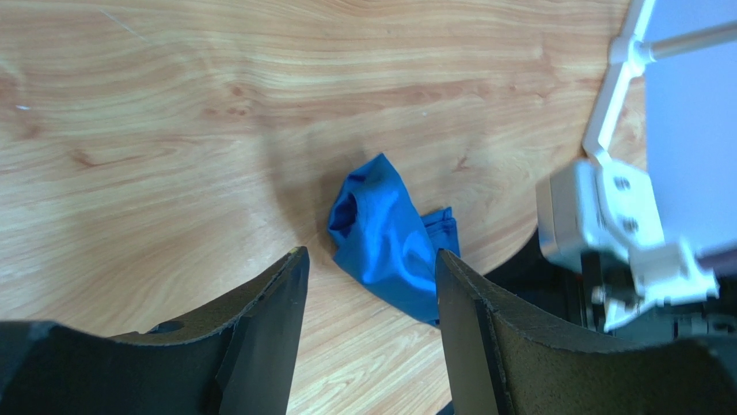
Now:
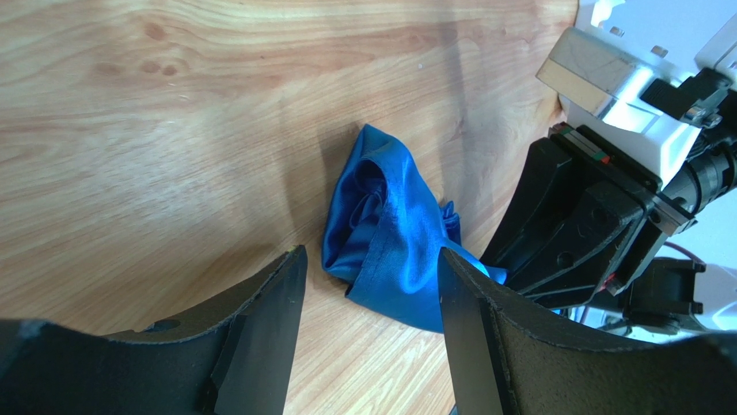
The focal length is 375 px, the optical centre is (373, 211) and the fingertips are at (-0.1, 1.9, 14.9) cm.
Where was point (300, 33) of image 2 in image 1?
[326, 91]
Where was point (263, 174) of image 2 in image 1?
[294, 179]
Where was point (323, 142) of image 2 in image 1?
[337, 162]
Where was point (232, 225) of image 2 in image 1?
[270, 208]
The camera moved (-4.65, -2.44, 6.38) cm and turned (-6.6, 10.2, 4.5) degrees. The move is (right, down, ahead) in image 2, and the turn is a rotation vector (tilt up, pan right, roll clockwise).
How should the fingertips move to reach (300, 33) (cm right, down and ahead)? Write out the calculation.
Same point in image 1: (326, 91)
Lens distortion: small
Without the rotation = (326, 91) rotated by (6.6, -10.2, -4.5) degrees = (240, 42)
Parallax in x = 240 − 300 = -60 px
Pixels from centre = 240 − 373 = -133 px
Depth = (focal length × move right − pixels from centre × move ahead) / parallax = (375 × (-4.65) − (-133) × 6.38) / (-60) = (-1743.75 − (-848.54)) / (-60) = -895.21 / (-60) = 14.9 cm
Right of the camera = (x − centre x) × depth / focal length = (300 − 373) × 14.9 / 375 = -2.9 cm
Down from the camera = (y − centre y) × depth / focal length = (33 − 211) × 14.9 / 375 = -7.1 cm
From the fingertips = (right, down, depth) − fingertips = (-2.9, -7.1, 14.9) − (-0.1, 1.9, 14.9) = (-2.8, -9.0, 0.0) cm
Would the fingertips close on that exact spot? no
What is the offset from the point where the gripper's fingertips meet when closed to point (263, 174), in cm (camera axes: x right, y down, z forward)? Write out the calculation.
Same point in image 1: (294, 179)
Lens distortion: small
Without the rotation = (294, 179) rotated by (6.6, -10.2, -4.5) degrees = (215, 141)
Parallax in x = 215 − 263 = -48 px
Pixels from centre = 215 − 373 = -158 px
Depth = (focal length × move right − pixels from centre × move ahead) / parallax = (375 × (-4.65) − (-158) × 6.38) / (-48) = (-1743.75 − (-1008.04)) / (-48) = -735.71 / (-48) = 15.3 cm
Right of the camera = (x − centre x) × depth / focal length = (263 − 373) × 15.3 / 375 = -4.5 cm
Down from the camera = (y − centre y) × depth / focal length = (174 − 211) × 15.3 / 375 = -1.5 cm
From the fingertips = (right, down, depth) − fingertips = (-4.5, -1.5, 15.3) − (-0.1, 1.9, 14.9) = (-4.4, -3.4, 0.4) cm
Would the fingertips close on that exact spot? no
